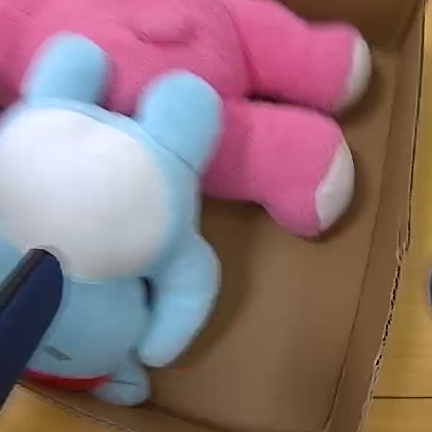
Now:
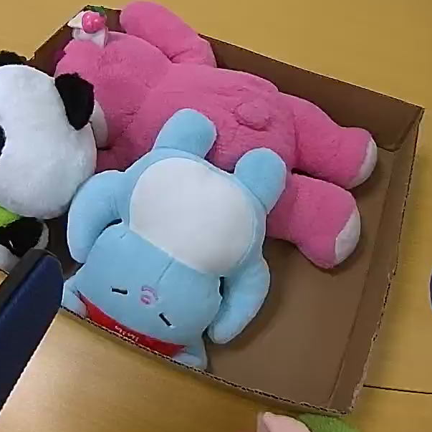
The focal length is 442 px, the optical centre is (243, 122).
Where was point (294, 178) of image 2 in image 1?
[245, 110]
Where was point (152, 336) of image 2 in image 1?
[48, 372]
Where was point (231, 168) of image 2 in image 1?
[132, 111]
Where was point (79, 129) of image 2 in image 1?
out of view
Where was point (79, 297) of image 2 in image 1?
out of view
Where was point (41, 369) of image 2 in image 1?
out of view
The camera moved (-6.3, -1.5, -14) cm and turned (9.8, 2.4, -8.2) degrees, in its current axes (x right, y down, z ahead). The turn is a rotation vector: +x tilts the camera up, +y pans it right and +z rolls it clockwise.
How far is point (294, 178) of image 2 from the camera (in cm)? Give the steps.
Match in image 1: (245, 110)
Lens distortion: small
Without the rotation = (245, 110) rotated by (-9.8, -2.4, 8.2) degrees = (223, 185)
Parallax in x = 223 − 294 = -71 px
Pixels from centre = 223 − 243 = -20 px
Depth = (focal length × move right − pixels from centre × move ahead) ÷ parallax = (442 × (-6.3) − (-20) × (-14)) ÷ (-71) = (-2784.6 − 280) ÷ (-71) = -3064.6 ÷ (-71) = 43.2 cm
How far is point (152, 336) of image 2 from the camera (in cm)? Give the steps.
Match in image 1: (48, 372)
Lens distortion: too large to triangulate
Estimated depth ≈ 30.4 cm
